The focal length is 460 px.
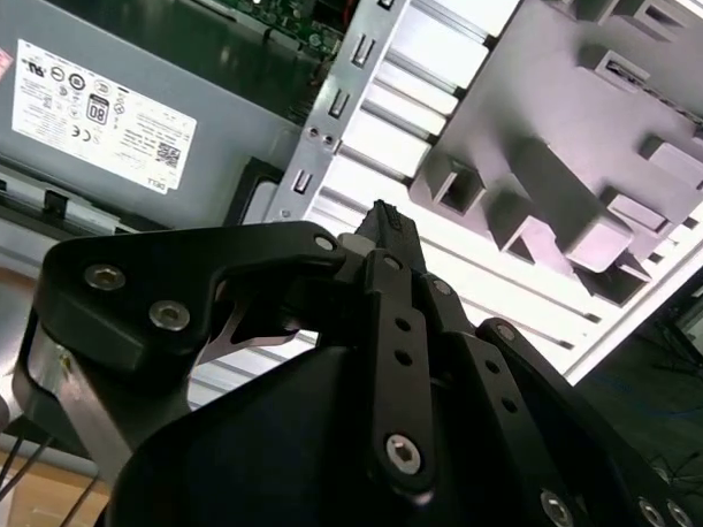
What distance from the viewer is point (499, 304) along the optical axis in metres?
0.440

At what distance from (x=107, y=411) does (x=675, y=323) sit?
155.9 centimetres

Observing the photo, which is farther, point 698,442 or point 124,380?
point 698,442

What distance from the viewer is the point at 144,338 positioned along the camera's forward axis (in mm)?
70

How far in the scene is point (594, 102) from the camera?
331 millimetres

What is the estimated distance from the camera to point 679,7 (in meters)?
0.297

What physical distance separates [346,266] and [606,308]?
404 millimetres

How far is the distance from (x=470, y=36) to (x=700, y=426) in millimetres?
2076

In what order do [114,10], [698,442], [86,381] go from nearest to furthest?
[86,381]
[114,10]
[698,442]

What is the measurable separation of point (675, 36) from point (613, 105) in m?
0.055

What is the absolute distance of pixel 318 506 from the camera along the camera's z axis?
0.061m

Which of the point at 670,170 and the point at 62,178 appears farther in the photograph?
the point at 670,170

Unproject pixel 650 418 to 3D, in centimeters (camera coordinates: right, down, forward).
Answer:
(114.5, 59.2, 172.1)

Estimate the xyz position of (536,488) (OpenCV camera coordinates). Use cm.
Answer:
(2.8, 3.4, 6.8)

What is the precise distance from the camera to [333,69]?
176mm

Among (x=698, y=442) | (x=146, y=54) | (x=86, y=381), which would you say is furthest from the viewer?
(x=698, y=442)

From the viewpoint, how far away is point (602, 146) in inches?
13.67

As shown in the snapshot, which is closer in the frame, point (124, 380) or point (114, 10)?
point (124, 380)

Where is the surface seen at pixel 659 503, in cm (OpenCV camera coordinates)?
(5.6, 4.4, 8.2)

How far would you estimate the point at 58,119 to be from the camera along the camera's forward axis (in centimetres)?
20.4

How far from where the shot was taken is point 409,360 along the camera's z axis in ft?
0.286

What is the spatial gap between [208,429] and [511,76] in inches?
13.15

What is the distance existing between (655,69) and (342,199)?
249mm
